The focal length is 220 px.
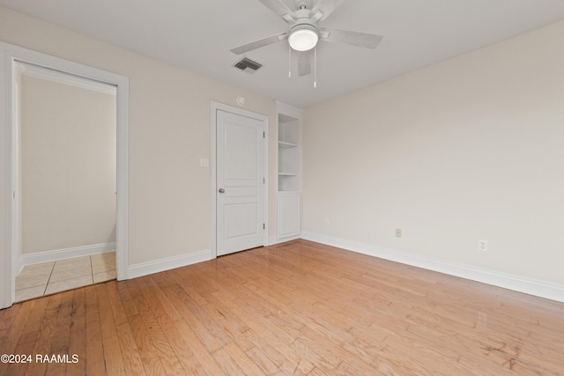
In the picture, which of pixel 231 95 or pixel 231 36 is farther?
pixel 231 95

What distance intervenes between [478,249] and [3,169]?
174 inches

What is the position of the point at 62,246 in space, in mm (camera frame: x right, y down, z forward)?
(-3008, 808, 2977)

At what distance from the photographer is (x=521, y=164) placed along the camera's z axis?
2.09 m

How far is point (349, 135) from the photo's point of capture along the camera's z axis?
3.43 meters

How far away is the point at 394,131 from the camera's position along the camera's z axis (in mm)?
2936

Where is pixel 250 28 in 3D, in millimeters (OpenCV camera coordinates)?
(-286, -1456, 1986)

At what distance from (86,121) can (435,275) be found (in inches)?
198

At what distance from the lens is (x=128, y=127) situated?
2311mm

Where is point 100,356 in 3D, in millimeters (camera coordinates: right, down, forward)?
(-1062, 982, 1270)

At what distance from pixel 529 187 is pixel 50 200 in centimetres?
553

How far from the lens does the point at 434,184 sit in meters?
2.60

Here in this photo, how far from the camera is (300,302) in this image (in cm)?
188

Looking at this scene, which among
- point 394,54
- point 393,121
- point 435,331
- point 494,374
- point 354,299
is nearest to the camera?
point 494,374

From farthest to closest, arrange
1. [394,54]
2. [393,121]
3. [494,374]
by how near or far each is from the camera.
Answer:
1. [393,121]
2. [394,54]
3. [494,374]

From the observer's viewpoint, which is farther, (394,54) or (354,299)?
(394,54)

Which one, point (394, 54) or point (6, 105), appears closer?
point (6, 105)

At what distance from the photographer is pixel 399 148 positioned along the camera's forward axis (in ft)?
9.48

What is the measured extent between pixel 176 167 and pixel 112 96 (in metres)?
1.95

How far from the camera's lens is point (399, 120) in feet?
9.48

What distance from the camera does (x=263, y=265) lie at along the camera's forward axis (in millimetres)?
2738

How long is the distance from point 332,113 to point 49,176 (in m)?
4.18

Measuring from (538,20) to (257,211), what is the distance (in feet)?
11.8
